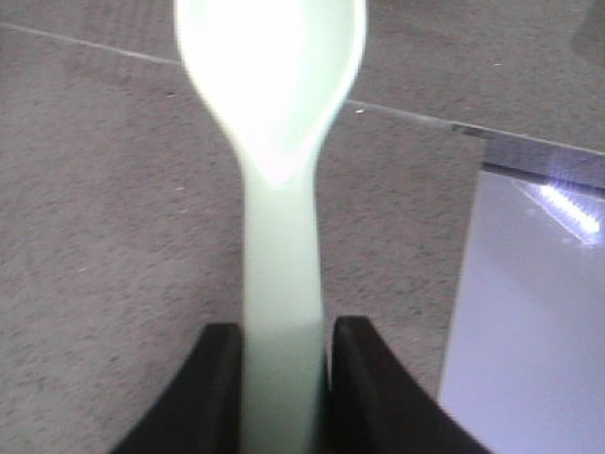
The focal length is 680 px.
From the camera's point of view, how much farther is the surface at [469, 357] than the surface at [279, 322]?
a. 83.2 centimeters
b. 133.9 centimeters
a
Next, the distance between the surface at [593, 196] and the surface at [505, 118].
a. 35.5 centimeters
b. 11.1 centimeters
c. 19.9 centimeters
b
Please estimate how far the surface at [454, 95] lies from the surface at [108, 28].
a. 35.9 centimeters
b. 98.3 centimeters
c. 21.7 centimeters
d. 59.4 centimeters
a
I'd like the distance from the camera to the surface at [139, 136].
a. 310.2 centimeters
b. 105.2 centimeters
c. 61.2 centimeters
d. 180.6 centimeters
c
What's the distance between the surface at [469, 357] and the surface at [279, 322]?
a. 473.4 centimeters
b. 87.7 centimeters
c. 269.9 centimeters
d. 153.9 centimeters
b
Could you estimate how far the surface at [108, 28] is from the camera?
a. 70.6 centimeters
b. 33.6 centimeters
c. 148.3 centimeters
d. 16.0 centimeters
a
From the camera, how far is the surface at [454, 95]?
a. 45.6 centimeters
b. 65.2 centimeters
b
